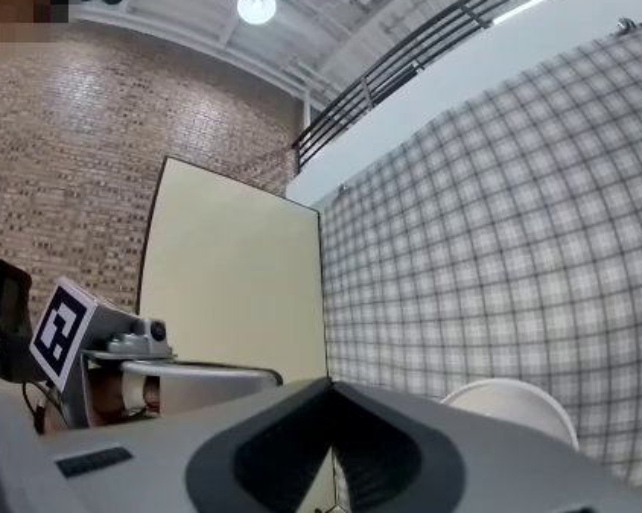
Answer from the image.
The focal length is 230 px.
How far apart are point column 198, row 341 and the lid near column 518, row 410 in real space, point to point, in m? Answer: It's about 0.969 m.
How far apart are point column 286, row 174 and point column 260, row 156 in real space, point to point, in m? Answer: It's about 0.456 m.
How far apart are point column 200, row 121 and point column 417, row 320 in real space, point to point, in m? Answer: It's about 3.270 m.
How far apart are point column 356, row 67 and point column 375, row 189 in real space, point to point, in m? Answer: It's about 3.642 m.
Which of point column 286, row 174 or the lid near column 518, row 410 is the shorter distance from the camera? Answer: The lid near column 518, row 410, by the look of it.
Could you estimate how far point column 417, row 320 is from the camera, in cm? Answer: That's 72.5 cm.
